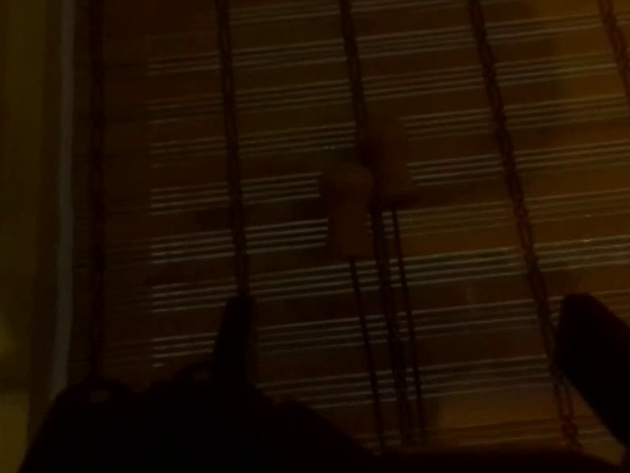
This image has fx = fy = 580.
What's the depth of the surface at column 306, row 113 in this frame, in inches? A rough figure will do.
8 in
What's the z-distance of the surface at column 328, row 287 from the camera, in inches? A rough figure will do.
8 in
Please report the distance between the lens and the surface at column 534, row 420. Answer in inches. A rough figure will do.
7 in
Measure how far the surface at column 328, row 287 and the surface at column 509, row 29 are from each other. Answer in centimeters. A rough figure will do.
12 cm
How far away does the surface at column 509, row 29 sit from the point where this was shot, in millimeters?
227 mm
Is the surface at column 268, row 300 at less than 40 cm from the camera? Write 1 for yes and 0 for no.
1
